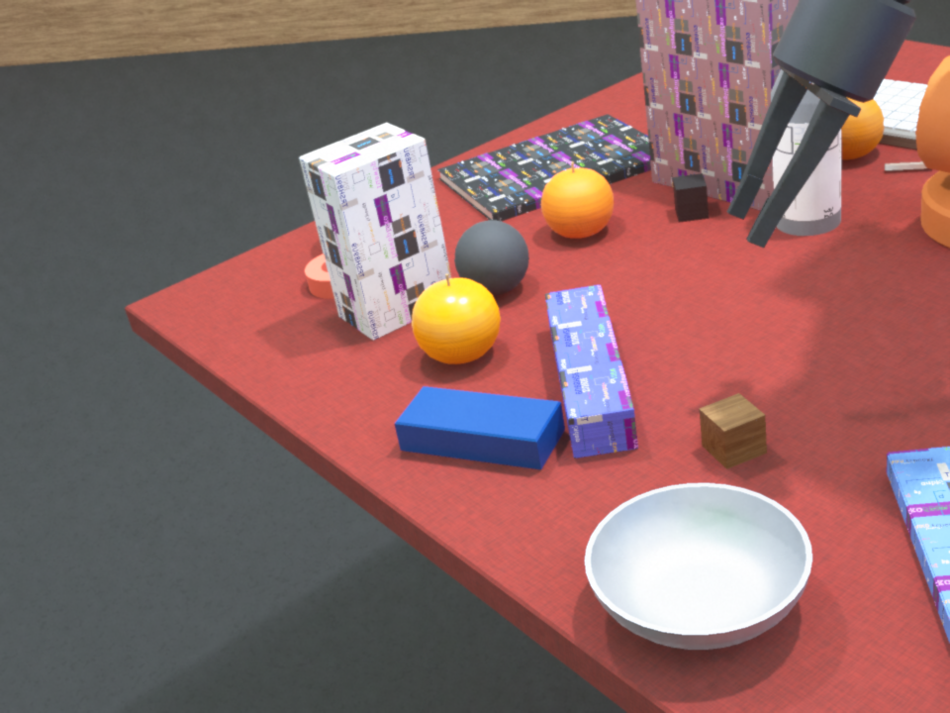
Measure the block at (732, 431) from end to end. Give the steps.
True size ≈ 4.8 cm
Endpoints: (702, 443), (765, 418)
Size in the image = √((765 − 702)² + (443 − 418)²) = 68 px
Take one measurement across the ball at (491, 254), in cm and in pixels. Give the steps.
True size ≈ 6.4 cm
Endpoints: (461, 238), (525, 273)
Size in the image = √((525 − 461)² + (273 − 238)²) = 73 px
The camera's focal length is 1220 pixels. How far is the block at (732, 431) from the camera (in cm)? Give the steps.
Depth = focal length × true size ÷ size in the image = 1220 × 4.8 ÷ 68 = 86.1 cm
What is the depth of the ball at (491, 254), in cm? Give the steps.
Depth = focal length × true size ÷ size in the image = 1220 × 6.4 ÷ 73 = 107.0 cm
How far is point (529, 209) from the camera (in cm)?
122.0
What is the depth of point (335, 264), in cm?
105.0
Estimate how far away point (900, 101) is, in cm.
126.4
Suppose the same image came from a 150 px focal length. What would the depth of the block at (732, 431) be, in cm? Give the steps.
Depth = focal length × true size ÷ size in the image = 150 × 4.8 ÷ 68 = 10.6 cm
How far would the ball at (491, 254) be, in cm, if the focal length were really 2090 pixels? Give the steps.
Depth = focal length × true size ÷ size in the image = 2090 × 6.4 ÷ 73 = 183.2 cm
